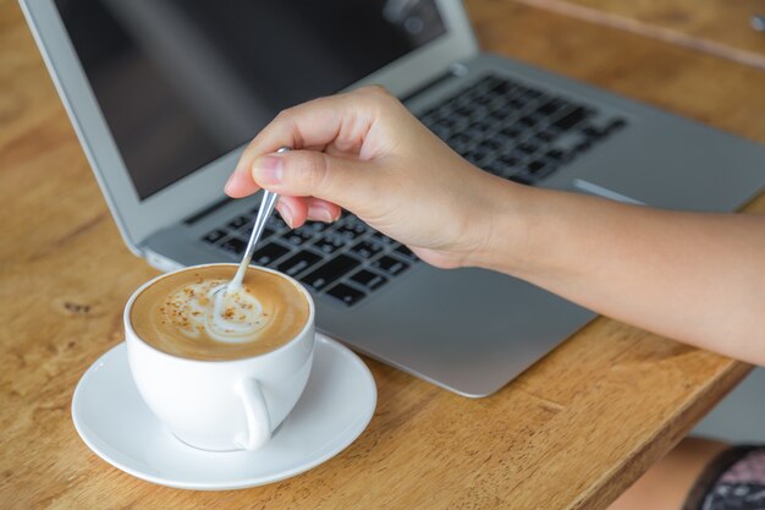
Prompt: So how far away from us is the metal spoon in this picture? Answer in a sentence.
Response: The metal spoon lies at roughly 83.9 cm from the camera.

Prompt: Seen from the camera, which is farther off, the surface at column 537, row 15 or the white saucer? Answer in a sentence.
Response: Between the surface at column 537, row 15 and the white saucer, the more distant from the lens is the surface at column 537, row 15.

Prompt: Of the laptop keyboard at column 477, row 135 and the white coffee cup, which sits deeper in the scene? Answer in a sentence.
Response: Measured from the camera, the farther of the laptop keyboard at column 477, row 135 and the white coffee cup is the laptop keyboard.

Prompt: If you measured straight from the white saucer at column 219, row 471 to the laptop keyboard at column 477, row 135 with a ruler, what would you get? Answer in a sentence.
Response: The 3D distance between the white saucer at column 219, row 471 and the laptop keyboard at column 477, row 135 comes to 37.5 cm.

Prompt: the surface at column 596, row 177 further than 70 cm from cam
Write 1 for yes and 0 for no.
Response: 1

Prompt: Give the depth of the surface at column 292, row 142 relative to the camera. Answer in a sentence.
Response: The distance from the camera to the surface at column 292, row 142 is 87.0 cm.

